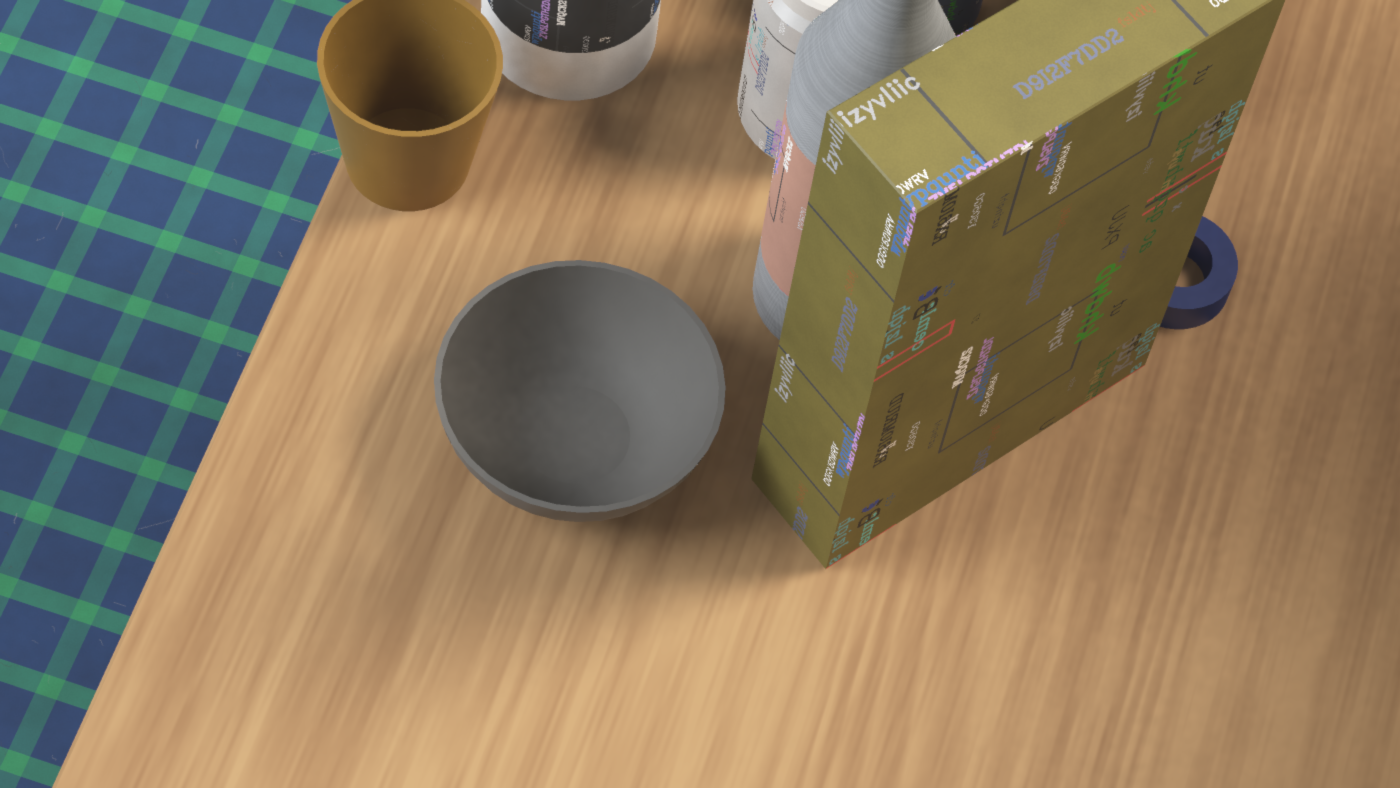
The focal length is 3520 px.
**Question:** I need the actual distance from the cup seen at (409, 90) to the bowl seen at (579, 389), not the on-screen one. No need to be exact.
**Answer:** roughly 18 centimeters

**Question:** Estimate the camera's range to the spot at pixel (493, 448). No need to be exact.
**Answer:** It's about 162 centimeters away.

**Question:** distance the box seen at (993, 247) and the spot at pixel (612, 391)
No need to be exact.
**Answer:** Around 27 centimeters, point to point.

